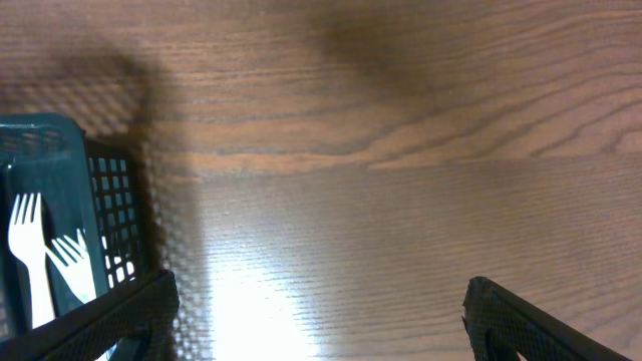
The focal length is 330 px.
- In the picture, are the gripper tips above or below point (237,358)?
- Above.
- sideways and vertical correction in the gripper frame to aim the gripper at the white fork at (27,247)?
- Left: 22.7 centimetres, then down: 8.1 centimetres.
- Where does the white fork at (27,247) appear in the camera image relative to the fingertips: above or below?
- Above.
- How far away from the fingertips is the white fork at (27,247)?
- Approximately 27.5 centimetres.
